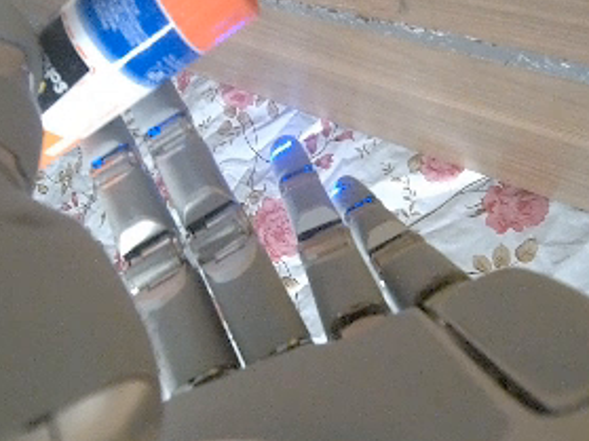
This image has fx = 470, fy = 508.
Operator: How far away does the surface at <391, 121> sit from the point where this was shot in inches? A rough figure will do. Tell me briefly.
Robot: Depth: 18 inches.
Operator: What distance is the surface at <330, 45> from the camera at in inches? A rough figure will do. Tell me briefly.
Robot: Maybe 14 inches.
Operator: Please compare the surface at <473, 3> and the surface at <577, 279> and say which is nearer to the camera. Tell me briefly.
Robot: I'd say the surface at <473, 3>.
